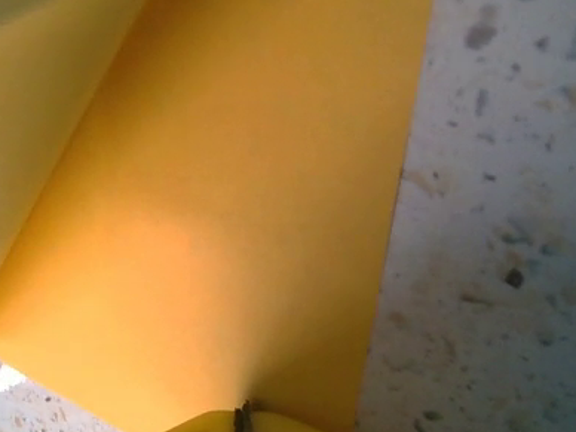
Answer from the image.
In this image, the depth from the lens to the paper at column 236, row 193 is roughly 82 mm.
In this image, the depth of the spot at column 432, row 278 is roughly 73 mm.
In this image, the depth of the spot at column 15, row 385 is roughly 126 mm.
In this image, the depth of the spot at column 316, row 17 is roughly 72 mm.
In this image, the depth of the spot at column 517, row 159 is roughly 65 mm.
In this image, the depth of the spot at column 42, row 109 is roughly 87 mm.
